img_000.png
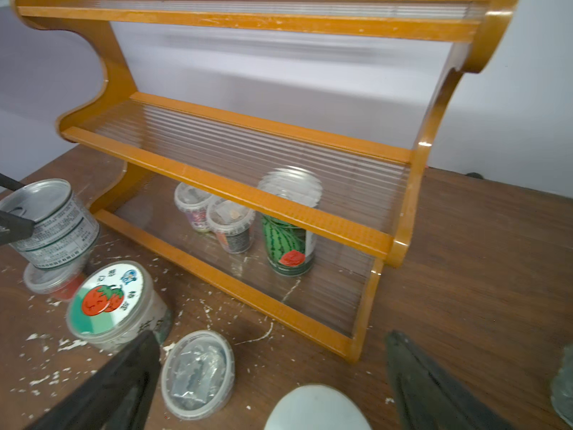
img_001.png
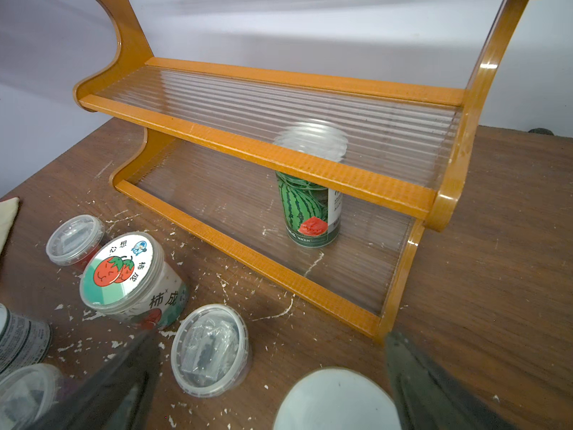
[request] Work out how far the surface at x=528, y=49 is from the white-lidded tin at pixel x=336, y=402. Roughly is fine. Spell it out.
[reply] nineteen inches
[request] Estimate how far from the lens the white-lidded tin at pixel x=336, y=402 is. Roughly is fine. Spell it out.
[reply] six inches
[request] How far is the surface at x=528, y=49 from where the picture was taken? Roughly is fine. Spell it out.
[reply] fourteen inches
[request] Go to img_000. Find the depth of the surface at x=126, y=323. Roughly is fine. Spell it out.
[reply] nine inches
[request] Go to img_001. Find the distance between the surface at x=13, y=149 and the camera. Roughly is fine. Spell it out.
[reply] twenty inches
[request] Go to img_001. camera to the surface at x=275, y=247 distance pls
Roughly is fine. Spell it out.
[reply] thirteen inches
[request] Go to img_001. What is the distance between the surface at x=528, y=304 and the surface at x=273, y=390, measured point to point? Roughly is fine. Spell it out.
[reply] eleven inches
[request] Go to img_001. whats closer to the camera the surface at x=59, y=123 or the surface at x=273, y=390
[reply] the surface at x=273, y=390
